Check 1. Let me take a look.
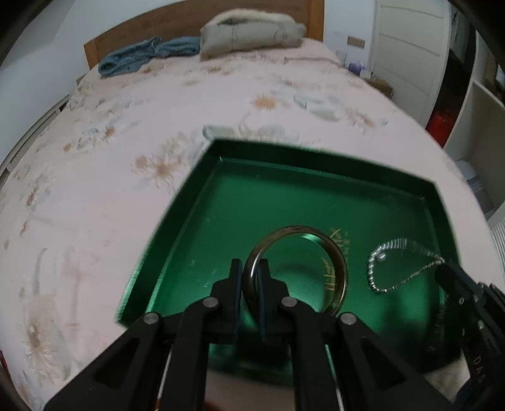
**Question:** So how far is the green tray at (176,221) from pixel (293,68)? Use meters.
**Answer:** The real-world distance between the green tray at (176,221) and pixel (293,68) is approximately 0.721 m.

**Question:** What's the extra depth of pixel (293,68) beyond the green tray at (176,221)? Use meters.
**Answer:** The depth of pixel (293,68) minus the depth of the green tray at (176,221) comes out to 0.399 m.

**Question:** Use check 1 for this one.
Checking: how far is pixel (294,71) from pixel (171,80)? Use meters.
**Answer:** Measured in 3D, the distance from pixel (294,71) to pixel (171,80) is 0.442 m.

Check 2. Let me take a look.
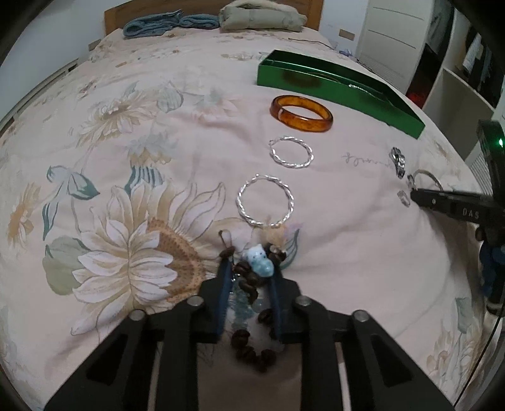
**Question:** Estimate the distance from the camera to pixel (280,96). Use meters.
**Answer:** Pixel (280,96) appears at a camera distance of 0.208 m.

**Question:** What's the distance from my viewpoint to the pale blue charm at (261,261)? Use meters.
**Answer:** Along the camera's viewing axis, the pale blue charm at (261,261) is 0.101 m out.

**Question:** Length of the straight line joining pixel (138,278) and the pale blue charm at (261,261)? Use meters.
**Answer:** Taking depth into account, pixel (138,278) and the pale blue charm at (261,261) are 0.070 m apart.

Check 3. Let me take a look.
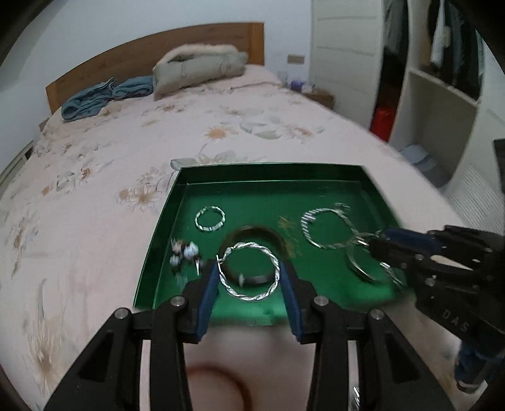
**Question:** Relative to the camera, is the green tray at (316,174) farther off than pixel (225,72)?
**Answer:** no

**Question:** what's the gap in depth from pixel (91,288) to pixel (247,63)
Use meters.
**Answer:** Along the optical axis, pixel (247,63) is offset behind pixel (91,288) by 1.012 m.

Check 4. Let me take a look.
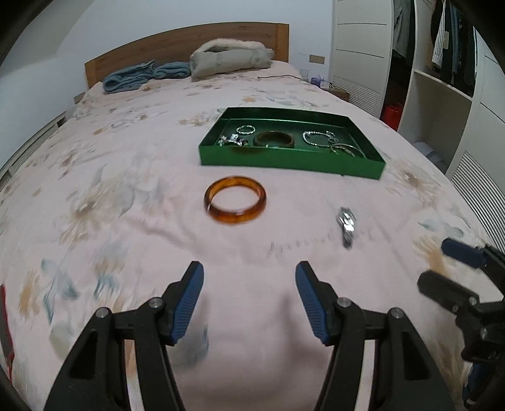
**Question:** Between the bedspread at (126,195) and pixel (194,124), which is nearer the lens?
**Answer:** Measured from the camera, the closer of pixel (194,124) and the bedspread at (126,195) is the bedspread at (126,195).

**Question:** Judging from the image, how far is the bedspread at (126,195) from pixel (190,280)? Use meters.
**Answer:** The bedspread at (126,195) and pixel (190,280) sit about 0.219 m from each other.

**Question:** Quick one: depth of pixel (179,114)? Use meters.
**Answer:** The camera is separated from pixel (179,114) by 0.495 m.

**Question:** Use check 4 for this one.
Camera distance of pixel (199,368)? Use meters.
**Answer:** From where the picture was taken, pixel (199,368) is about 0.111 m away.

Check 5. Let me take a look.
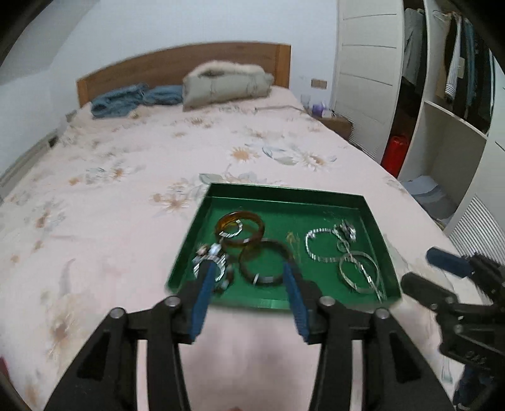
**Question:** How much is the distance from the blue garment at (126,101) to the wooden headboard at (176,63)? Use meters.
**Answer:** In the real scene, the blue garment at (126,101) and the wooden headboard at (176,63) are separated by 0.513 m, point to point.

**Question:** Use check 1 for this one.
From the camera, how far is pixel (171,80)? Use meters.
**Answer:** The range from the camera to pixel (171,80) is 0.543 m.

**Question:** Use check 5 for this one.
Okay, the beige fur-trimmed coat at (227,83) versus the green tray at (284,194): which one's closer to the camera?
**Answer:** Between the green tray at (284,194) and the beige fur-trimmed coat at (227,83), the nearer to the camera turns out to be the green tray.

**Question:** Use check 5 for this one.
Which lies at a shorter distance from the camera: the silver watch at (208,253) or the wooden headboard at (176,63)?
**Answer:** Between the silver watch at (208,253) and the wooden headboard at (176,63), the one closer to the camera is the silver watch.

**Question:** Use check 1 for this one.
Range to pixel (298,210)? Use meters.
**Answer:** From the lens, pixel (298,210) is about 0.191 m away.

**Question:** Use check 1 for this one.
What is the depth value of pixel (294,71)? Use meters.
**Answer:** The z-distance from the camera to pixel (294,71) is 0.538 m.

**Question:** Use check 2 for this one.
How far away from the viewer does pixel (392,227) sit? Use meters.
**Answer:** The distance from the camera to pixel (392,227) is 0.127 m.

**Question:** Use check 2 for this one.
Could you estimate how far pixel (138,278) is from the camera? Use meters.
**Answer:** The range from the camera to pixel (138,278) is 0.092 m.

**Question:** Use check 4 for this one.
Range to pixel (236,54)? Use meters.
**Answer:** The camera is separated from pixel (236,54) by 0.918 m.

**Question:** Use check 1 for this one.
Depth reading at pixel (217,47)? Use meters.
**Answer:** The scene depth at pixel (217,47) is 0.660 m.

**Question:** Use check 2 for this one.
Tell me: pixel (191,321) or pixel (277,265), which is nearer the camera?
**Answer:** For pixel (191,321) versus pixel (277,265), closer to the camera is pixel (191,321).

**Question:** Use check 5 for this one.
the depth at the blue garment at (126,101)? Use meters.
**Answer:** The range from the camera to the blue garment at (126,101) is 0.921 m.

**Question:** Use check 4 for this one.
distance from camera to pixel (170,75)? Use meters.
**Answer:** The scene depth at pixel (170,75) is 1.016 m.

